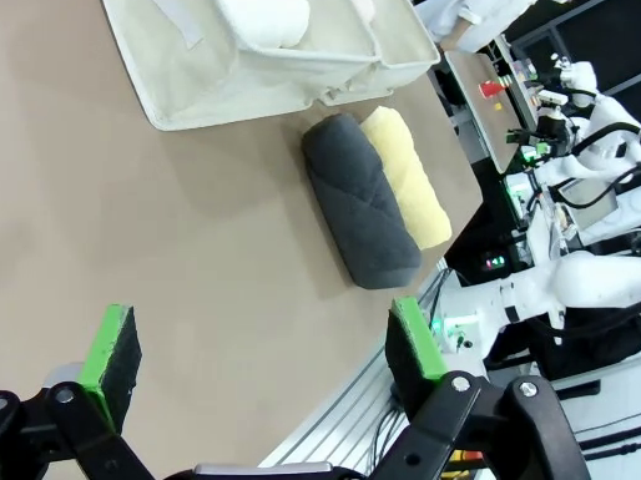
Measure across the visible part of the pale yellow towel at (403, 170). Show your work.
Physical size ≈ 22.3 cm
Opposite edges: (376, 108), (437, 245)
Apparent size = √((437 − 376)² + (245 − 108)²) = 150 px
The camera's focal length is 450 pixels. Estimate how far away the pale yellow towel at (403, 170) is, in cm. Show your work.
Depth = focal length × physical size / apparent size = 450 × 22.3 / 150 = 66.9 cm
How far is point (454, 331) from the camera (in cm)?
94.8
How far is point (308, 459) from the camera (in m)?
0.585
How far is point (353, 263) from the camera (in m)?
0.526
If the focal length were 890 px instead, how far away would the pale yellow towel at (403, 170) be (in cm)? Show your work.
Depth = focal length × physical size / apparent size = 890 × 22.3 / 150 = 132.3 cm
